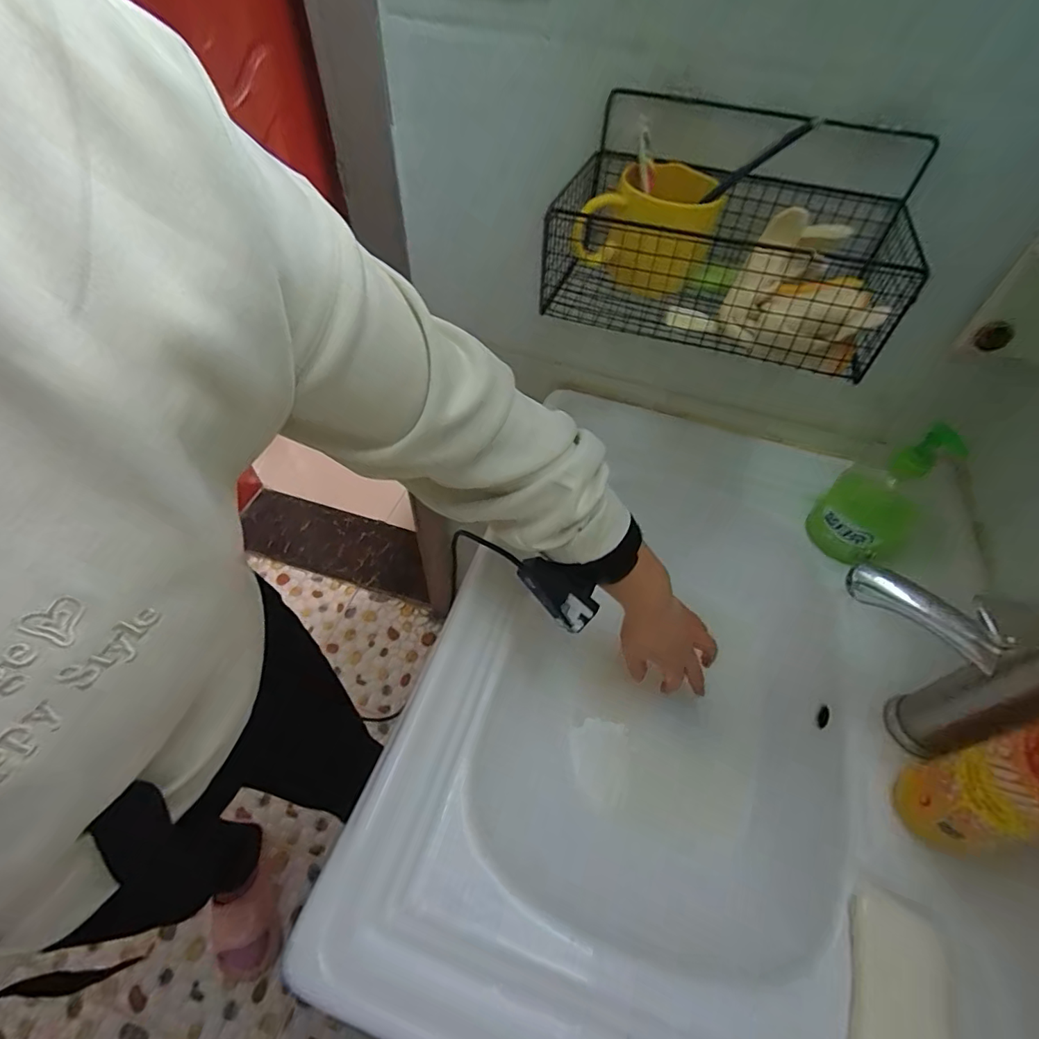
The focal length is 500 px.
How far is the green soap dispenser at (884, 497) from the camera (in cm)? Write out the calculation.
Opposite edges: (950, 427), (828, 557)
Actual size: about 18.4 cm
Size in the image = sqrt((950 - 828)^2 + (557 - 427)^2) = 178 px
Depth = focal length * actual size / size in the image = 500 * 18.4 / 178 = 51.7 cm
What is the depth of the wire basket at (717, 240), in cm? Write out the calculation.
Opposite edges: (544, 211), (929, 271)
Actual size: about 31.7 cm
Size in the image = sqrt((929 - 544)^2 + (271 - 211)^2) = 390 px
Depth = focal length * actual size / size in the image = 500 * 31.7 / 390 = 40.6 cm
